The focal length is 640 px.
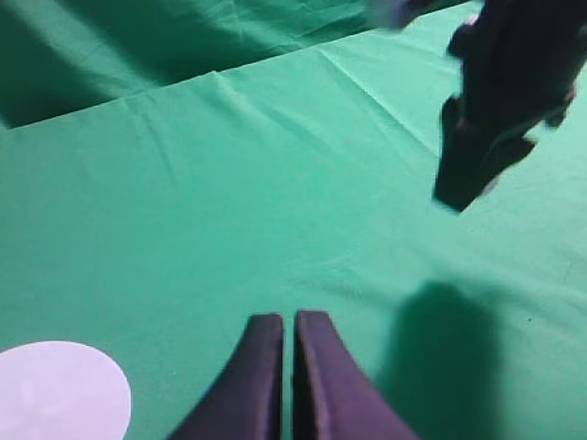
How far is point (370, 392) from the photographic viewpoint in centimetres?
9.1

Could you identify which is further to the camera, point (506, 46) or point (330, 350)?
point (506, 46)

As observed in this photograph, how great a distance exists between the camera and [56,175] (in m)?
0.620

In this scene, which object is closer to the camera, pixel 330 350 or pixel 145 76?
pixel 330 350

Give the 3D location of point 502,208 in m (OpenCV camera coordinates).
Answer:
(0.165, -0.010, 0.514)

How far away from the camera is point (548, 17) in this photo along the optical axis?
0.307m

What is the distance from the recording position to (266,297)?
18.26 inches

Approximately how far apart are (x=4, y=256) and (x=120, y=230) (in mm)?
95

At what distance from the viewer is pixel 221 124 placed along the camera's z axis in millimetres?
664

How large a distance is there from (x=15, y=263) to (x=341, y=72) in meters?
0.404

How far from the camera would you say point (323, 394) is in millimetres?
89

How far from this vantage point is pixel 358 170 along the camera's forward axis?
57.4cm

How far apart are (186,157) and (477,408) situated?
14.29 inches

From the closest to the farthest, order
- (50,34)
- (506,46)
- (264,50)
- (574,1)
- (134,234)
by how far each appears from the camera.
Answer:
(574,1), (506,46), (134,234), (50,34), (264,50)

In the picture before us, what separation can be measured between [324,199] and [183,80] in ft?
1.073

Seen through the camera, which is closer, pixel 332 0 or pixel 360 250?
pixel 360 250

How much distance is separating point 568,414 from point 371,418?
1.081 ft

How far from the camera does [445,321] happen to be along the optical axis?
0.430m

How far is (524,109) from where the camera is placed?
33.7 cm

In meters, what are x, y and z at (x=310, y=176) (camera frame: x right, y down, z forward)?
(0.015, -0.039, 0.575)

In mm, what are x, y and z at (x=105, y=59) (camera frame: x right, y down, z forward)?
(-217, -186, 734)

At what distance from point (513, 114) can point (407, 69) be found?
0.393m

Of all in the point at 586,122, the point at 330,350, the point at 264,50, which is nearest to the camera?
the point at 330,350
